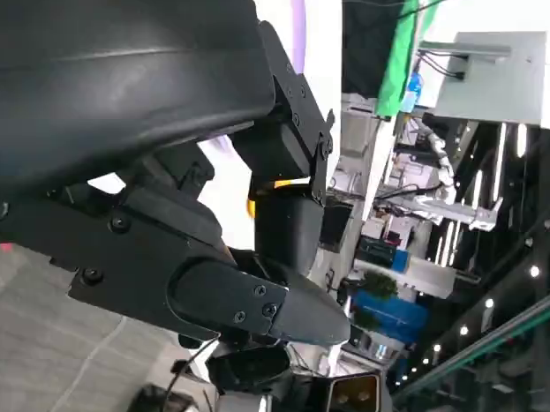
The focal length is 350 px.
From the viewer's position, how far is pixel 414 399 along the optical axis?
15.854ft

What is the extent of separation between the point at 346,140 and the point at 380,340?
4529 mm

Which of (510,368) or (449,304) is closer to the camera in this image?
(510,368)

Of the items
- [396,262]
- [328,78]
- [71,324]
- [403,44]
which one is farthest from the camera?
[396,262]

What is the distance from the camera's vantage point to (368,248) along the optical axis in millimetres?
5262

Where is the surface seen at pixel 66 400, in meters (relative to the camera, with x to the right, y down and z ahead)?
(-0.758, 0.710, 1.264)

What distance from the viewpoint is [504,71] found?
1340 mm

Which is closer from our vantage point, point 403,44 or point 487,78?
point 403,44

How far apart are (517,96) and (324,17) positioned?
1133 millimetres

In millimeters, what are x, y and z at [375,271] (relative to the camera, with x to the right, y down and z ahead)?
(1512, 988, 5208)

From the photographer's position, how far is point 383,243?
17.103 ft

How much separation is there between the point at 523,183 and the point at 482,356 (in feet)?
7.285

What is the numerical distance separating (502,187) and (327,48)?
491.1 cm

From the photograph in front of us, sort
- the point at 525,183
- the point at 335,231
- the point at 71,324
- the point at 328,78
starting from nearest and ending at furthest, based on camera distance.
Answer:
the point at 328,78
the point at 71,324
the point at 335,231
the point at 525,183

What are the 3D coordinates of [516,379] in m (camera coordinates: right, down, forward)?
(2.353, 1.702, 3.306)

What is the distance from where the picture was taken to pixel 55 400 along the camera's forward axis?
1.218 m

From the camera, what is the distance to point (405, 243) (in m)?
5.205

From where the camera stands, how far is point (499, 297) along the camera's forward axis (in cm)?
387.7

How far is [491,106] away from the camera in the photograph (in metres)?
1.280

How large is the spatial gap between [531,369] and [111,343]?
11.849 ft

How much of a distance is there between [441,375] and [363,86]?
182.19 inches

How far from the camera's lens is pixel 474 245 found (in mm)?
4872

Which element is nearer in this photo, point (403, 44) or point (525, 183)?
point (403, 44)
